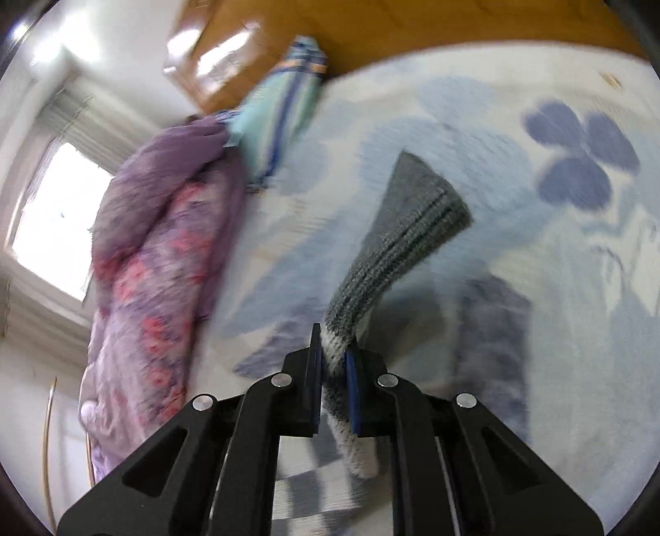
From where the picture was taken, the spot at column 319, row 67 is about 47.8 cm away.
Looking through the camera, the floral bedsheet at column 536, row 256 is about 14.7 cm away.
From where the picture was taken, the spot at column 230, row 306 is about 38.6 cm away.
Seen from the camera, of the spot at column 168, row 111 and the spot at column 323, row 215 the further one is the spot at column 168, row 111.
